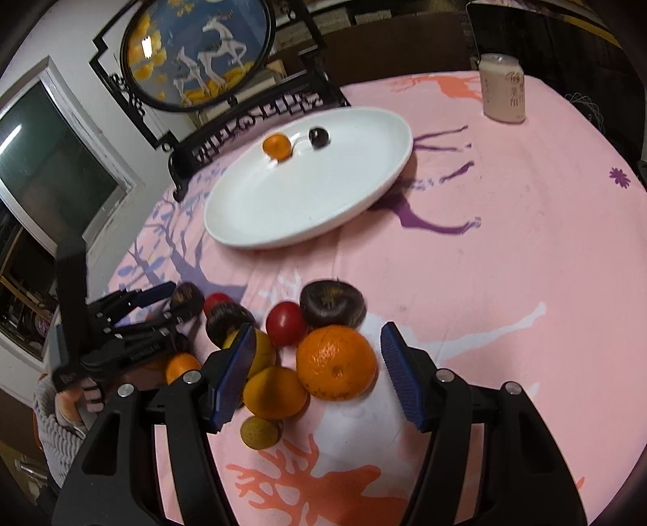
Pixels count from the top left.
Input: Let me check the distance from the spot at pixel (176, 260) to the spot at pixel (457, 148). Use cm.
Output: Roughly 38.0 cm
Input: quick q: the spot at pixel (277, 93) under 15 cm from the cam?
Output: No
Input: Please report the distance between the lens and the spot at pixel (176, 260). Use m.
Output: Roughly 0.307 m
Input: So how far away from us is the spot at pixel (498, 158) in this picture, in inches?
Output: Roughly 7.5 in
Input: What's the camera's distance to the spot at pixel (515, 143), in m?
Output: Roughly 0.191 m
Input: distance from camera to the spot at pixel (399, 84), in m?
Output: Roughly 0.380 m
